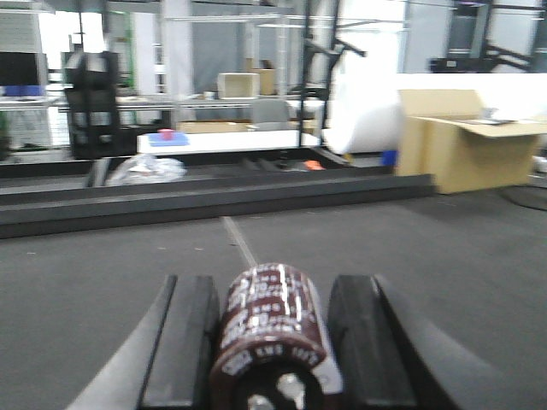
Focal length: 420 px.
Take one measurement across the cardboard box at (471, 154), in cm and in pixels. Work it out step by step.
Physical size ≈ 34.5 cm
Edges: (471, 90), (471, 190)
Size in the image = 190 - 90 = 100 px
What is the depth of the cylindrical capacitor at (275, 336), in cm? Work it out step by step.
Physical size ≈ 2.3 cm
Edges: (219, 336), (327, 336)
Size in the image = 327 - 219 = 108 px
Depth = focal length * physical size / size in the image = 420 * 2.3 / 108 = 8.9 cm
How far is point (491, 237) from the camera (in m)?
1.04
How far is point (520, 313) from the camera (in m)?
0.74
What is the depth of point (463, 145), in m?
1.25
